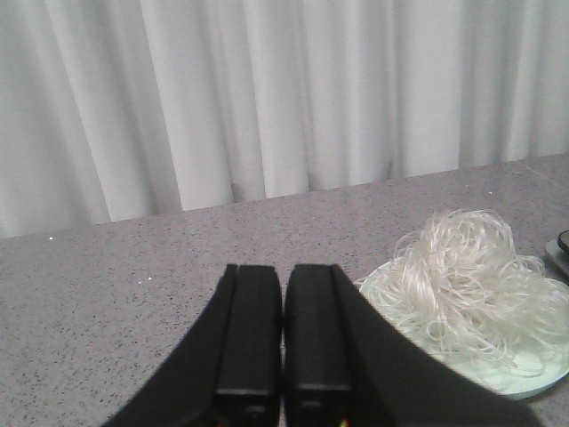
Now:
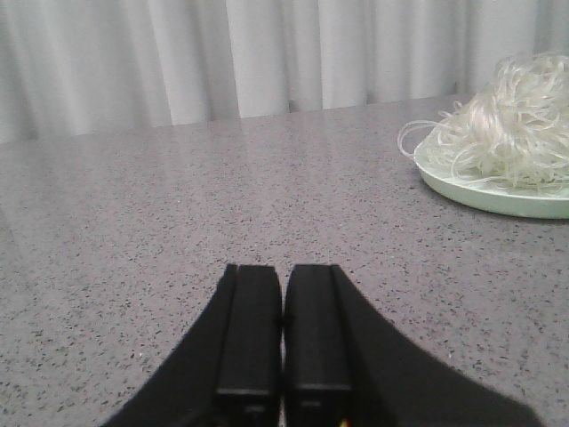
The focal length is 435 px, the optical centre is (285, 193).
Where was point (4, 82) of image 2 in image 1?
out of view
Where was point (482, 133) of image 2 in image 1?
[417, 303]
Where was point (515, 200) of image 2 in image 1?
hidden
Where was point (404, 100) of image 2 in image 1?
[344, 186]
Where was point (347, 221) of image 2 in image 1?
hidden
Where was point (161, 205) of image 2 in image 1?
[105, 375]
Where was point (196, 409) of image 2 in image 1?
on the gripper
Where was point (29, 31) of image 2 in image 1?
out of view
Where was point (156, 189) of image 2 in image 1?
[98, 345]
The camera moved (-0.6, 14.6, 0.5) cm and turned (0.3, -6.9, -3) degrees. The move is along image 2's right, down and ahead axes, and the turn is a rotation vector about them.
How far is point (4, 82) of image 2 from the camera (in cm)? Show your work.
Match in image 1: out of view, so can't triangulate
Depth ≈ 70.4 cm
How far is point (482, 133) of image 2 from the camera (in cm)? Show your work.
Match in image 1: (417, 303)
Lens distortion: small
Corrected for the turn = (417, 303) rotated by (-0.3, 6.9, 3) degrees = (470, 319)
Parallax in y = 319 - 133 = 186 px
Pixels from centre = 319 - 193 = 126 px
Depth = (focal length × move down - pixels from centre × move ahead) / parallax = (435 × 14.6 - 126 × 0.5) / 186 = (6351 - 63) / 186 = 6288 / 186 = 33.8 cm
